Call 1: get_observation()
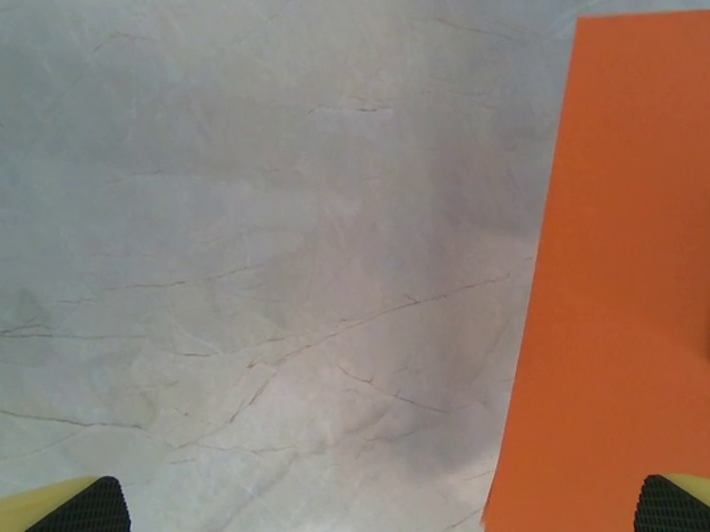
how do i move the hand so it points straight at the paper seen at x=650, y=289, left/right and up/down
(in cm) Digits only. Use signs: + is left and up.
(-8.8, 0.3)
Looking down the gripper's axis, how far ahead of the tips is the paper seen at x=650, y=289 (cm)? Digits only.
8.5
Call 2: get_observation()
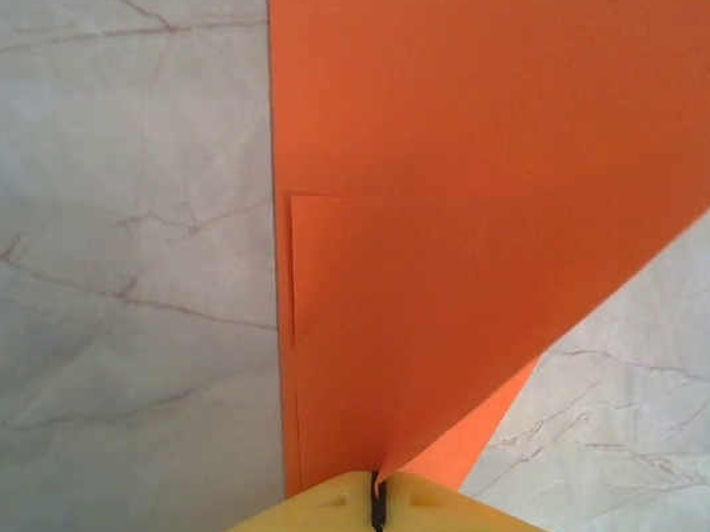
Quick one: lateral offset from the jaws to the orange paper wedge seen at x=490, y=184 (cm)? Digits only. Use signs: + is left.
-2.4
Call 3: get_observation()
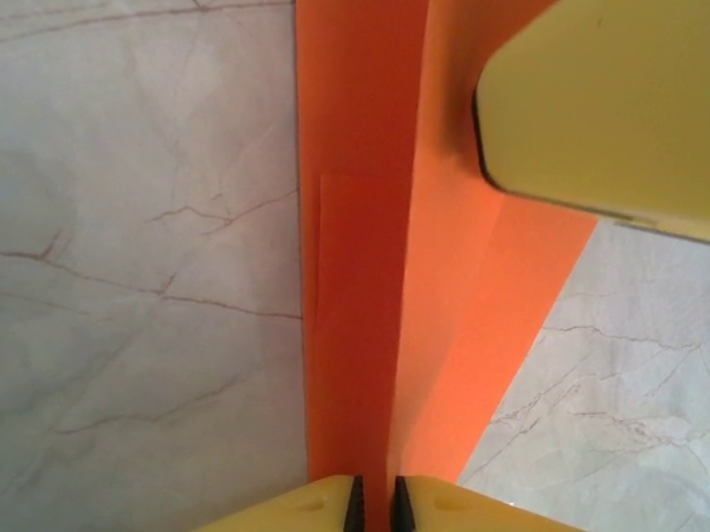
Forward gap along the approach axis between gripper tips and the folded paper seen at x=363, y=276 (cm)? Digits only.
1.2
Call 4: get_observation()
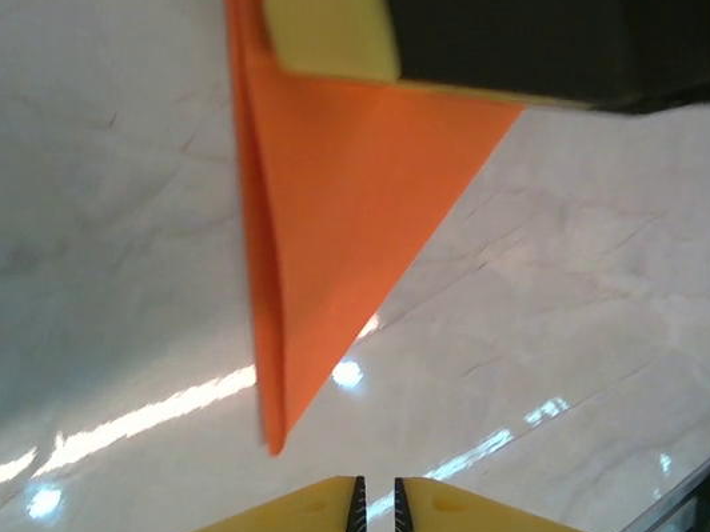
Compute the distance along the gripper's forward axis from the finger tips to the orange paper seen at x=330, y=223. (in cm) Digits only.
6.2
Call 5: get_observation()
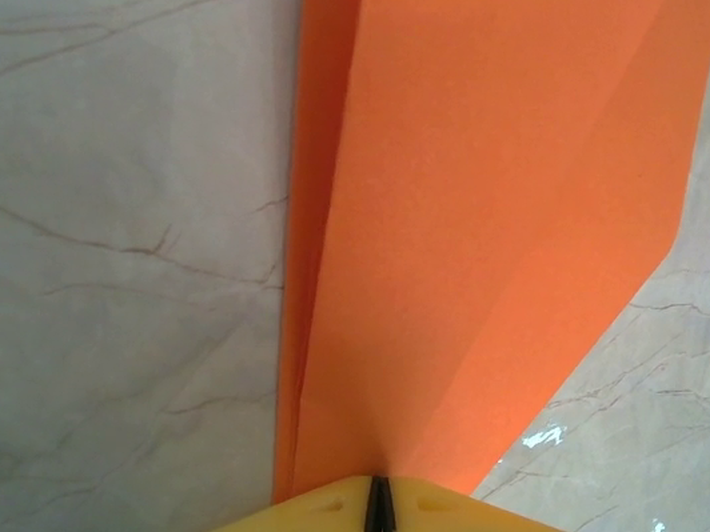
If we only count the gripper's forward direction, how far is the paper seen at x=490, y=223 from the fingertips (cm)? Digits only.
1.5
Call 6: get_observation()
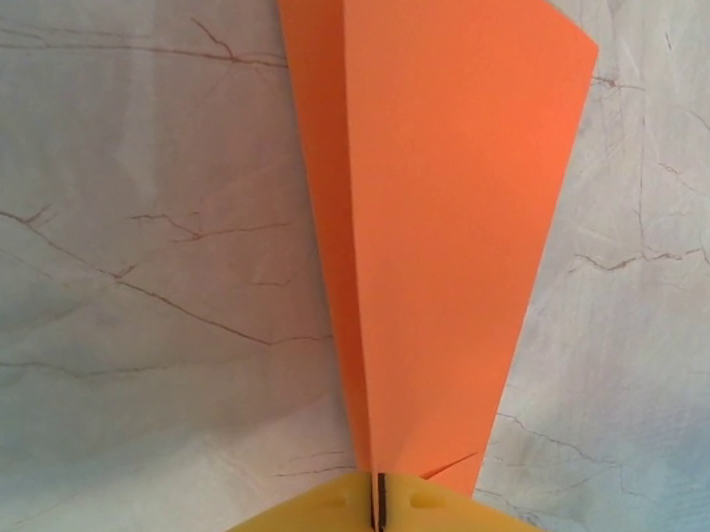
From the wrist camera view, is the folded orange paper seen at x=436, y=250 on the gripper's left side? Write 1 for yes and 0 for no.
0
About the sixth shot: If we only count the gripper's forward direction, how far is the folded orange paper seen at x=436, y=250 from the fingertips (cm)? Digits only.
4.1
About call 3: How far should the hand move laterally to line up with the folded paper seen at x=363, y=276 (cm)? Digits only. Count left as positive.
0.3
